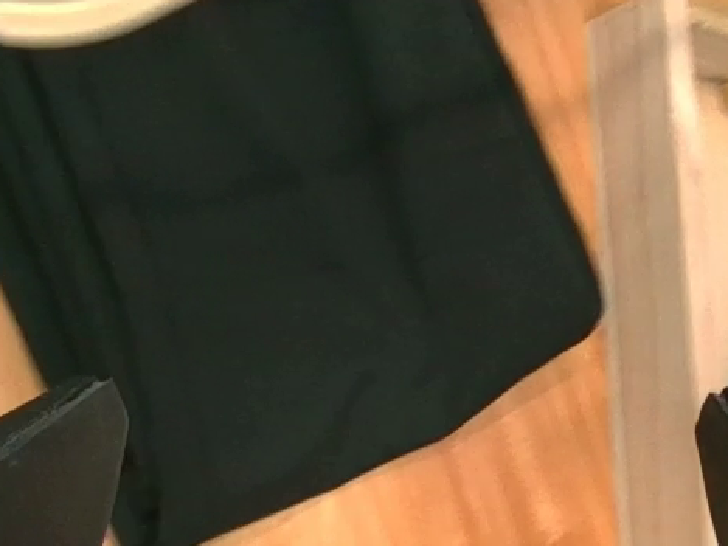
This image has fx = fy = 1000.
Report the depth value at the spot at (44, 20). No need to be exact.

Roughly 217 mm from the viewpoint.

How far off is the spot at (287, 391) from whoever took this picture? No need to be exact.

It's 366 mm away.

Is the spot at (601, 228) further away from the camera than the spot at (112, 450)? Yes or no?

Yes.

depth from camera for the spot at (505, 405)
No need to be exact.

435 mm from the camera.

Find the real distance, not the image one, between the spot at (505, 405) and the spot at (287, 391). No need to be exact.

Around 114 mm, point to point.

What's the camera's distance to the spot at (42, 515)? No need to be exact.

Its depth is about 120 mm.

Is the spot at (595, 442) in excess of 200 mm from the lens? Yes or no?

Yes.

